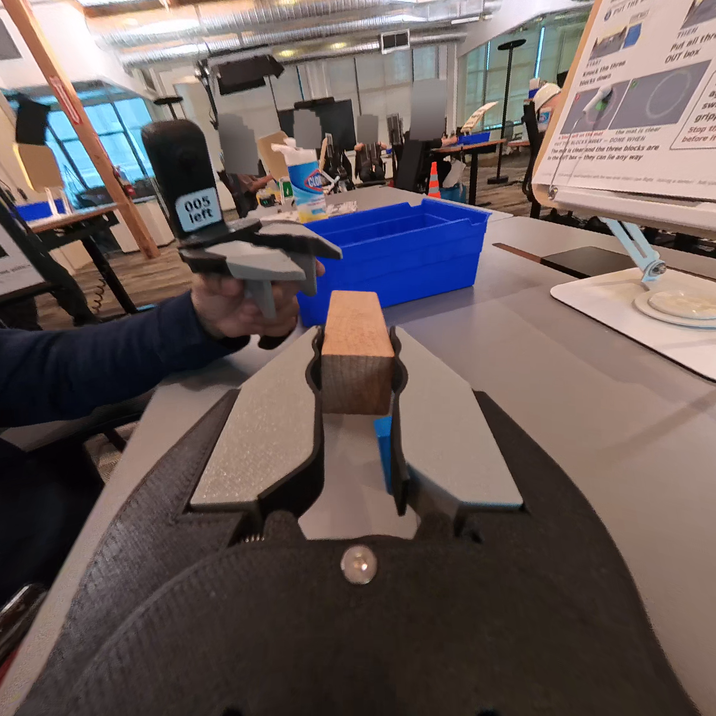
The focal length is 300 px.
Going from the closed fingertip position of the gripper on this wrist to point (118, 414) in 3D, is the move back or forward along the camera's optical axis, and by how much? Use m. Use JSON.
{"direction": "forward", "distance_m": 0.277}

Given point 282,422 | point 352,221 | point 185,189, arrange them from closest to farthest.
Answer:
1. point 282,422
2. point 185,189
3. point 352,221

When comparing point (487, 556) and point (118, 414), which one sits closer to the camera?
point (487, 556)

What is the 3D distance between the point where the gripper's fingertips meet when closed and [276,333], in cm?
18.5

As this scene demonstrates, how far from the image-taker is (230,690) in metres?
0.038

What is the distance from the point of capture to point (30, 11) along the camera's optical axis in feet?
10.569

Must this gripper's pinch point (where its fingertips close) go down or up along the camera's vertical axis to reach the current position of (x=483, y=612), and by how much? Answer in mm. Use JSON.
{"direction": "down", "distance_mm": 52}

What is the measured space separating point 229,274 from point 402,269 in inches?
9.73

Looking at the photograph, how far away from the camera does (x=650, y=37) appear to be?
0.828ft

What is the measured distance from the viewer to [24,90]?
4301 mm

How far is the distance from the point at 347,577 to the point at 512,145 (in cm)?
379.2

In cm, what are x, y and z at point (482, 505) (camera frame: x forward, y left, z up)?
(6.3, -2.6, -3.1)

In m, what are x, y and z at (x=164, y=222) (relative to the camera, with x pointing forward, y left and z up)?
(4.954, 3.195, 2.236)

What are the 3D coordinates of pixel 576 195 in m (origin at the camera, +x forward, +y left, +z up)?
(0.296, -0.215, 0.160)

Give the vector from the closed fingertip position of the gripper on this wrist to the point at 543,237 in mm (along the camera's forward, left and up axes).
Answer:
(442, -367, 224)

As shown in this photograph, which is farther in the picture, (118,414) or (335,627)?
(118,414)

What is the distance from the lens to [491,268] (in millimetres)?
503

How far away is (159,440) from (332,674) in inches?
12.31

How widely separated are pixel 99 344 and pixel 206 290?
0.182m

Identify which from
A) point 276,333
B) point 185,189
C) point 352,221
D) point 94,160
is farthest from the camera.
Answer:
point 94,160

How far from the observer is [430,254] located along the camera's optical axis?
404 mm

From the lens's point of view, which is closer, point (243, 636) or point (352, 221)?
point (243, 636)

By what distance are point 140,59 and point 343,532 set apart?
7.778 m

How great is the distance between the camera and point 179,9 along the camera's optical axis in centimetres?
436.3

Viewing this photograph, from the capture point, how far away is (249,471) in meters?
0.069

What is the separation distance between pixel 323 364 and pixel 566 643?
9.4 centimetres

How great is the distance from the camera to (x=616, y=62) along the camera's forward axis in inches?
10.96
